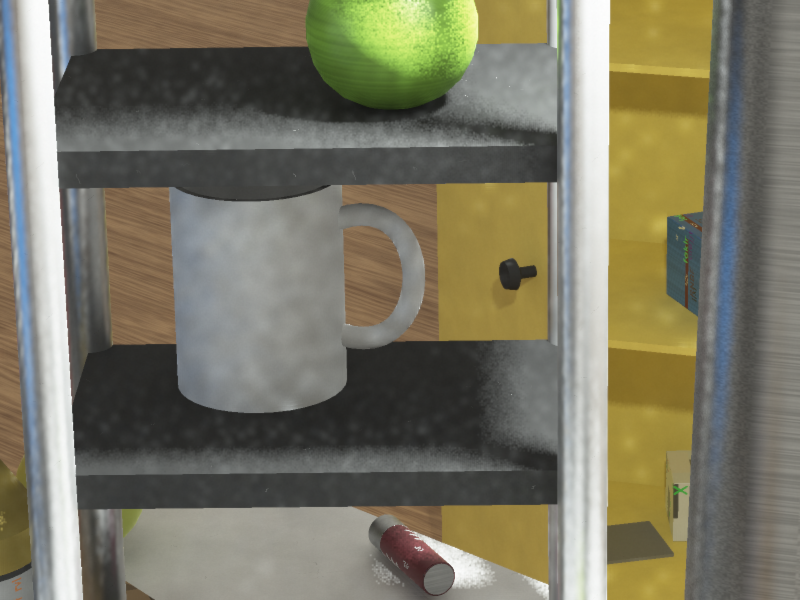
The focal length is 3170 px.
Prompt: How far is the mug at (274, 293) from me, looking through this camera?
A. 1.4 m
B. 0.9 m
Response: A

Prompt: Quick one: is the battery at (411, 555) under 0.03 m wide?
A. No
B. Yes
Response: B

